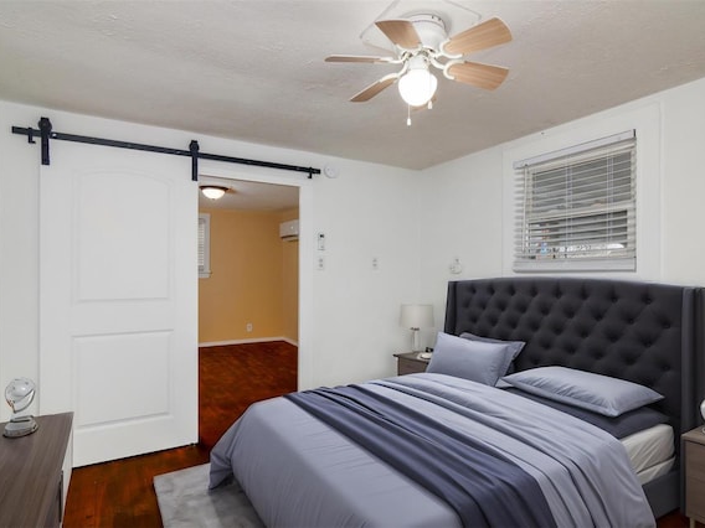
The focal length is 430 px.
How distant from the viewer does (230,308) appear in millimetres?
7152

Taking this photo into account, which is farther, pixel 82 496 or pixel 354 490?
pixel 82 496

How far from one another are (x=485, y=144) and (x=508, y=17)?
1837 mm

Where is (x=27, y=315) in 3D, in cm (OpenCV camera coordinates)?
(-209, 33, 269)

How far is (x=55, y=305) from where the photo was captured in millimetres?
2753

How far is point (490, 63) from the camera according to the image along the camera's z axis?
2181 mm

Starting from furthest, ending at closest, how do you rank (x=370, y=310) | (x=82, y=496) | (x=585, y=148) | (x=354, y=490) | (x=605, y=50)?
1. (x=370, y=310)
2. (x=585, y=148)
3. (x=82, y=496)
4. (x=605, y=50)
5. (x=354, y=490)

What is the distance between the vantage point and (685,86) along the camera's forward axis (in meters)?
2.47

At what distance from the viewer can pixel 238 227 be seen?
23.7 feet

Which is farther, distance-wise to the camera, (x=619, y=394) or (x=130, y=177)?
(x=130, y=177)

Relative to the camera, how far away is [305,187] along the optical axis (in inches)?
149

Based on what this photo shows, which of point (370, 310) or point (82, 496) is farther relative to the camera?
point (370, 310)

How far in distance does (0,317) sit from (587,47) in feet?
11.8

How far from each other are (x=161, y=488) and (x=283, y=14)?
103 inches

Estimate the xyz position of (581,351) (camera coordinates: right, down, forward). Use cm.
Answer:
(149, 57, 280)

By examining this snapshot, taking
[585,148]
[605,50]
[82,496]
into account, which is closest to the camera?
[605,50]

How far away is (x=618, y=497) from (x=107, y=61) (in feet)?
10.2

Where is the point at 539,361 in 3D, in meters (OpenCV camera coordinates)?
(1.32, 0.69, 3.04)

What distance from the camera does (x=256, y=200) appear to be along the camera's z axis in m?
6.26

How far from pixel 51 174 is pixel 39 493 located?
6.81 ft

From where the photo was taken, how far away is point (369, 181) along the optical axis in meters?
4.13

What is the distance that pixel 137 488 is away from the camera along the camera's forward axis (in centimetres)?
254

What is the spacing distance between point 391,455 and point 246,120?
2355 mm
